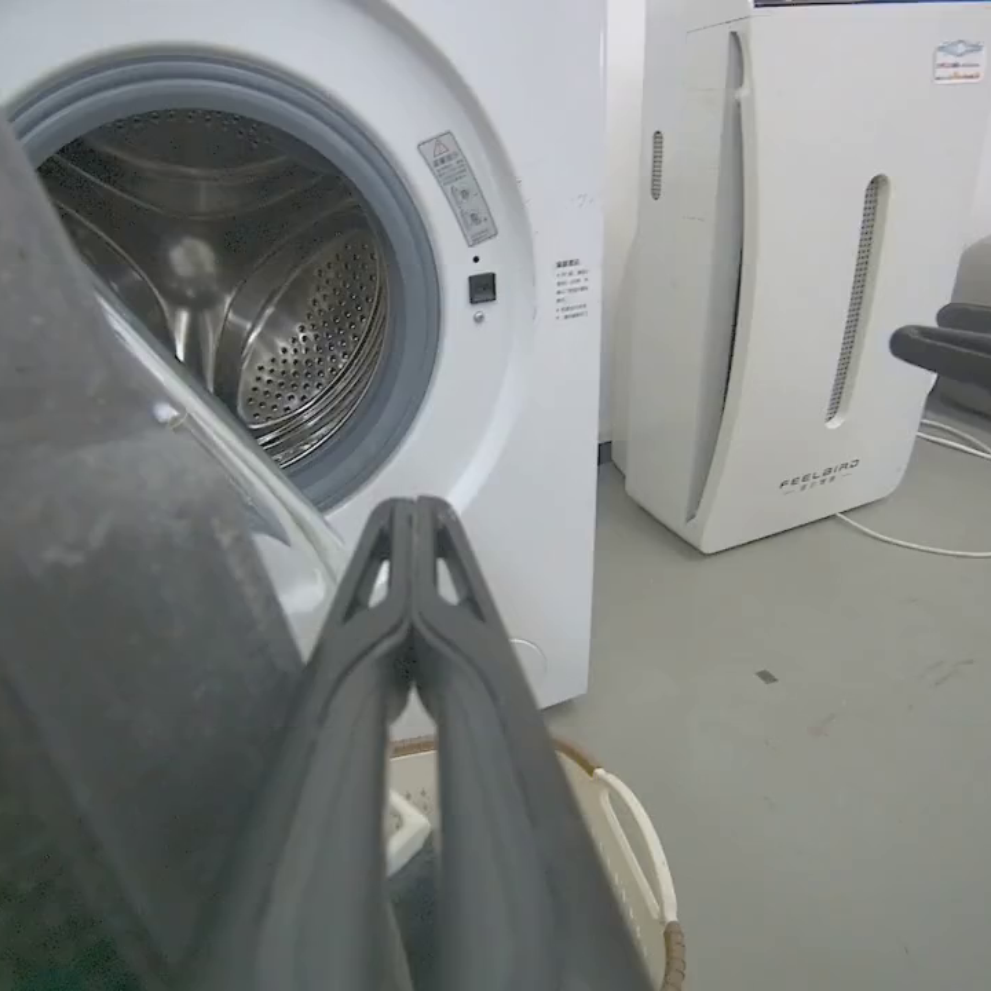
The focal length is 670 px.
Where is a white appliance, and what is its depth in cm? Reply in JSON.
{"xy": [815, 108], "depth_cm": 69.9}
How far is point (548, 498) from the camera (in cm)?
60.2
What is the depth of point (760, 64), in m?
0.663
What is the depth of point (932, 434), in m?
1.227
